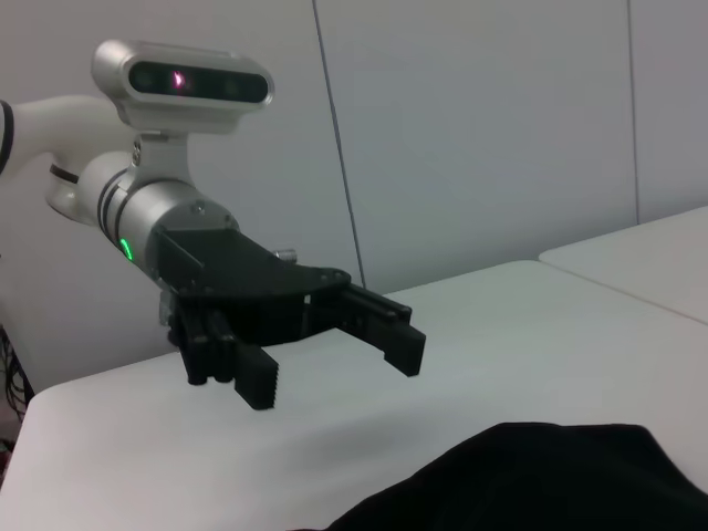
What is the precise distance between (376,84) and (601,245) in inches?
13.34

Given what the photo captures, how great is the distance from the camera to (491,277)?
0.789 meters

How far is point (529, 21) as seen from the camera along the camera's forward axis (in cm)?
82.9

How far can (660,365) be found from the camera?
20.73 inches

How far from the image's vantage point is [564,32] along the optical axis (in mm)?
843

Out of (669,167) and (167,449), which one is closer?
(167,449)

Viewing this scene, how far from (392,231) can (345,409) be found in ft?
1.142

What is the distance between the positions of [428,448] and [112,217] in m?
0.260

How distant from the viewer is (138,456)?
0.530 meters

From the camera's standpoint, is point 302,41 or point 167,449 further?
point 302,41

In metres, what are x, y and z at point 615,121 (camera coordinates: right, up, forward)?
(0.336, 0.193, 0.888)

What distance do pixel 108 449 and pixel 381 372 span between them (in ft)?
0.768

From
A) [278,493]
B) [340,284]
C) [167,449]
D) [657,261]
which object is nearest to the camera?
[340,284]

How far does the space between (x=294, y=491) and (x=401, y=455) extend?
3.03 inches

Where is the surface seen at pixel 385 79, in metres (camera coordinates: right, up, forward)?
(0.030, 0.226, 0.806)

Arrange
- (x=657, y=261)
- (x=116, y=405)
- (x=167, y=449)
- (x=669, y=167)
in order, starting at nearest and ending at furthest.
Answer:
1. (x=167, y=449)
2. (x=116, y=405)
3. (x=657, y=261)
4. (x=669, y=167)

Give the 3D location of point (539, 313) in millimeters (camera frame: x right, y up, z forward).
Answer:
(178, -46, 666)

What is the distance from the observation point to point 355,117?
808mm

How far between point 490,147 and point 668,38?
0.897 ft

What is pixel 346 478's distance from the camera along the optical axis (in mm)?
453

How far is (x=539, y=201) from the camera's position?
889mm

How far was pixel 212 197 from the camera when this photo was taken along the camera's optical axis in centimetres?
78.2
